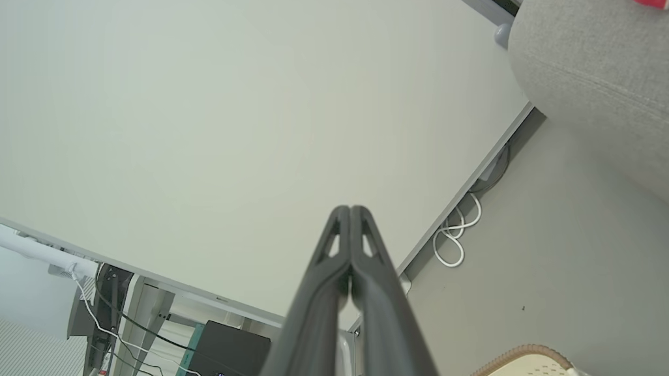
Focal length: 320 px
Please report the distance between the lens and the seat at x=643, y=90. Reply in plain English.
Roughly 0.194 m from the viewpoint.

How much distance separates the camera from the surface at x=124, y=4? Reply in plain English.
Roughly 0.610 m.

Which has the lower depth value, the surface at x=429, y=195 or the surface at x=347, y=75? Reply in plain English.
The closer one is the surface at x=347, y=75.

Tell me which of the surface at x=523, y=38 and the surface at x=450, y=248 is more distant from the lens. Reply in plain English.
The more distant is the surface at x=450, y=248.

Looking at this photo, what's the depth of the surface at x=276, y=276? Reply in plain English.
The surface at x=276, y=276 sits about 0.930 m away.

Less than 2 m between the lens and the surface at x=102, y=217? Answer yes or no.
Yes

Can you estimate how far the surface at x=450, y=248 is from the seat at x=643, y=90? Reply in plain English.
Around 0.712 m, point to point.

